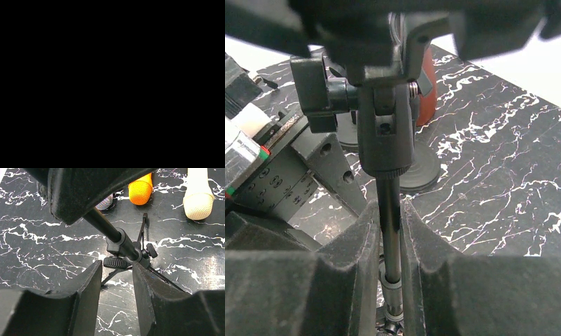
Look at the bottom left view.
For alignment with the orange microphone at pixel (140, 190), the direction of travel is right.
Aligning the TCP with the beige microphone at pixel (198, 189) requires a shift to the right.
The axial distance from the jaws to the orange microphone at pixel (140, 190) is 186 millimeters.
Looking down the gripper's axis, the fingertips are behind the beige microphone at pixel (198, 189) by 156 millimeters.
